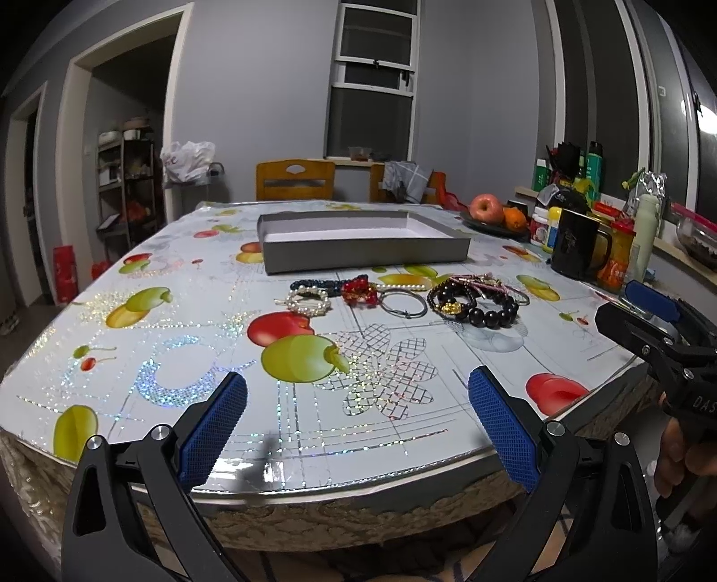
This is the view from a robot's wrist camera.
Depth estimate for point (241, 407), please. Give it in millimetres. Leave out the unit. 102
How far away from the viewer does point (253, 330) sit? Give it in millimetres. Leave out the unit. 205
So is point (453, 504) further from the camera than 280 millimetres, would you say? No
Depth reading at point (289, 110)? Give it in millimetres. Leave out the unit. 1225
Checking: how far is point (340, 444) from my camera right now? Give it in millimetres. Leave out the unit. 123
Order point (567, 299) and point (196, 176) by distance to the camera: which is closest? point (567, 299)
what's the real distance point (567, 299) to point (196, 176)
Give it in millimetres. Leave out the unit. 1446
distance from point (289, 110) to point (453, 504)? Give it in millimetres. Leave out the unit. 1641
